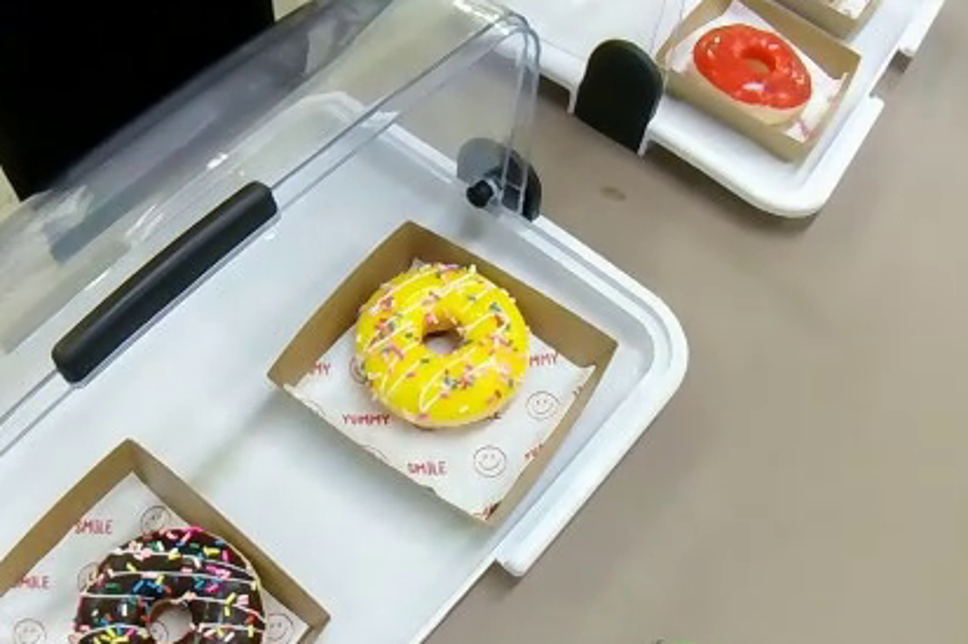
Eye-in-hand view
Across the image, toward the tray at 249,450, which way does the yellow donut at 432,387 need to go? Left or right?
left
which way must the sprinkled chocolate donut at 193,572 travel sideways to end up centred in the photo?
right
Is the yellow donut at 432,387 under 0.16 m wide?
yes
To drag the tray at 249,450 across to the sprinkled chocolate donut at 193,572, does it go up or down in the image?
down
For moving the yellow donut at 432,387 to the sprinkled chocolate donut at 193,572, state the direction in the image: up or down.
down
